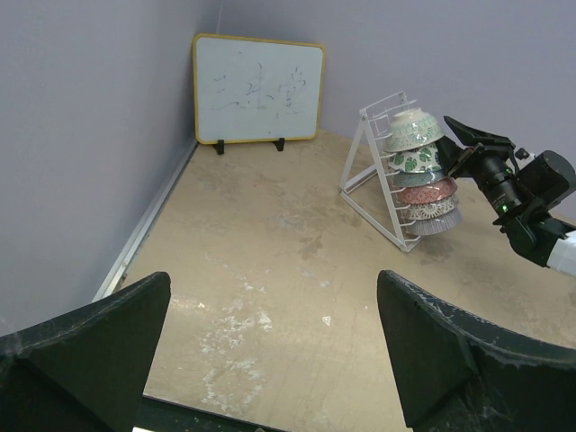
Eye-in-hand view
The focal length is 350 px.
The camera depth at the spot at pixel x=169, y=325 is 0.529 m.
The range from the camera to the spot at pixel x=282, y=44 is 0.738 m.
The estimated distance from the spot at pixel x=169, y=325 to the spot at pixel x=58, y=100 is 0.339 m.
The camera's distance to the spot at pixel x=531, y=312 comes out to 0.750 m.
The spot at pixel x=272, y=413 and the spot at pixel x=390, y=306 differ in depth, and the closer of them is the spot at pixel x=390, y=306.
